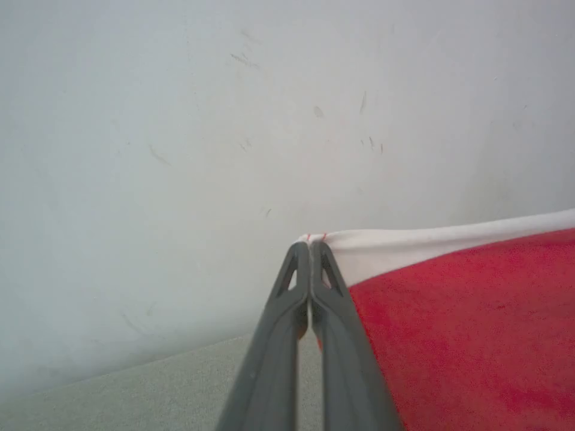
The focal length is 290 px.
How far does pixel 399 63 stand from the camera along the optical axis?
0.37 m

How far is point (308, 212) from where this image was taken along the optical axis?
446mm

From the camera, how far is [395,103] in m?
0.39

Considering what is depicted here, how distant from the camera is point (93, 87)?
32.3 cm

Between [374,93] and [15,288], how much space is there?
1.787ft

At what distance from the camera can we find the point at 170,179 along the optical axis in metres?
0.38

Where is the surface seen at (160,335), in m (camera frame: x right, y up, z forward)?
(-0.212, -0.202, 0.503)

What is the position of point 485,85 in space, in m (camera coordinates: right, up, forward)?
(0.290, 0.193, 0.403)

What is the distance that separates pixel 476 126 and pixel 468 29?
139 millimetres

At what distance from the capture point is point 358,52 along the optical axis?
1.157 ft

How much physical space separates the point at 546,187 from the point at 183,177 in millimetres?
667

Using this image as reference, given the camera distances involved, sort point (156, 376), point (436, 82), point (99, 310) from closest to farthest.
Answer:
point (156, 376) < point (436, 82) < point (99, 310)

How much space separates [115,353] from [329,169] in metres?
0.46

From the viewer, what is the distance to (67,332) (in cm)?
46.3

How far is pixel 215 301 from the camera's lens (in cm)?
49.2

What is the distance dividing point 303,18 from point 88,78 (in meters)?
0.23

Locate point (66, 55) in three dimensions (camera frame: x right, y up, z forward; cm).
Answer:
(-21.5, 15.7, 30.6)

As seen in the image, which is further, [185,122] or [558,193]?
[558,193]

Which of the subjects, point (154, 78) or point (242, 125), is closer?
point (154, 78)

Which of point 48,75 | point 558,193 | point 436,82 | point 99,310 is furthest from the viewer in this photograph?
point 558,193

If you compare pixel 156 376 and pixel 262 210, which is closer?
pixel 156 376

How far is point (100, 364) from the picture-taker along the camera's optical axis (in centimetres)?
50.5

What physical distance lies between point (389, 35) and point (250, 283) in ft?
1.33
